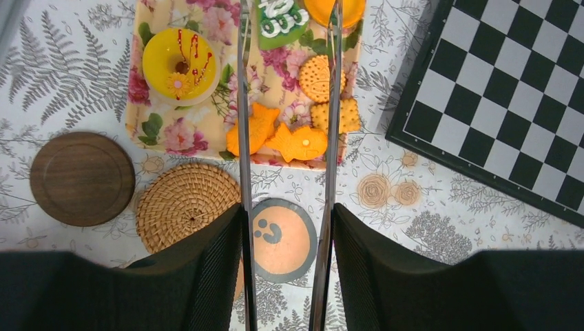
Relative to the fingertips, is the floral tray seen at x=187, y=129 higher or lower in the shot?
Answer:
higher
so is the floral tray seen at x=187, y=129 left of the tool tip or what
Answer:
yes
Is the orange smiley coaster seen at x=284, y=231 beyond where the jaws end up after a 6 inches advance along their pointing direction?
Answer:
no
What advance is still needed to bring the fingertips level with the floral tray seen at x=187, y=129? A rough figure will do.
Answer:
13 centimetres
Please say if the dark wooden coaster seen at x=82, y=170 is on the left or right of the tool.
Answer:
left
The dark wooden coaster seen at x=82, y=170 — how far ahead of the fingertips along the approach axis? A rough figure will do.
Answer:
9 centimetres
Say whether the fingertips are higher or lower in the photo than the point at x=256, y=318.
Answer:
higher
